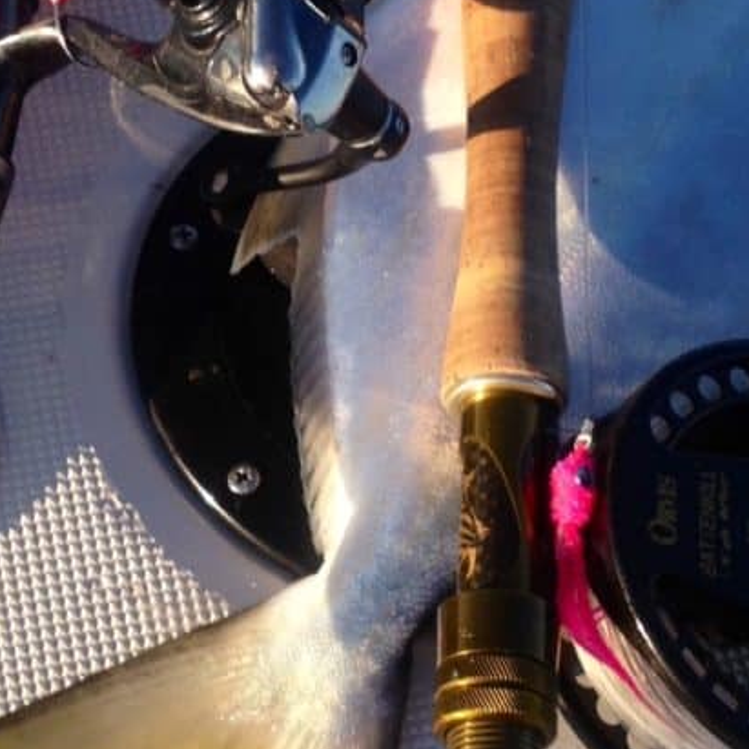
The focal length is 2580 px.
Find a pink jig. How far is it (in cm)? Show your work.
Location: (571, 554)
Edge pixels: (578, 436), (622, 684)
Size in pixels = √((622 - 578)² + (684 - 436)²) = 252 px
True size ≈ 6.3 cm
Depth = focal length · true size / size in pixels = 2580 · 6.3 / 252 = 64.5 cm
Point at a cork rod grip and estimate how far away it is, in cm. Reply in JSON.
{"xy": [514, 68], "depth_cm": 71.1}
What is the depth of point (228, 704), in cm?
69.3
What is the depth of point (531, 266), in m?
0.67
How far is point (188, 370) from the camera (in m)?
0.76
